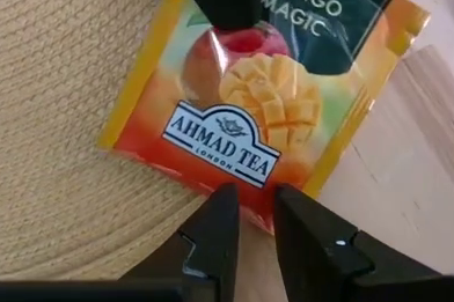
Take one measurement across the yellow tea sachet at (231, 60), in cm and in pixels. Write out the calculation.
Physical size: about 6.4 cm
Edges: (155, 18), (355, 129)
Size in pixels = sqrt((355 - 155)^2 + (129 - 18)^2) = 229 px
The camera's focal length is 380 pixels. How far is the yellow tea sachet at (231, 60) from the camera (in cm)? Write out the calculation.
Distance = focal length * physical size / size in pixels = 380 * 6.4 / 229 = 10.6 cm
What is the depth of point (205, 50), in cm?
10.3
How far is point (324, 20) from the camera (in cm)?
10.0
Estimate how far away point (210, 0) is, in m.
0.09
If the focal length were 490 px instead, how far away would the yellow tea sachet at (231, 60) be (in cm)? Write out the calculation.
Distance = focal length * physical size / size in pixels = 490 * 6.4 / 229 = 13.7 cm
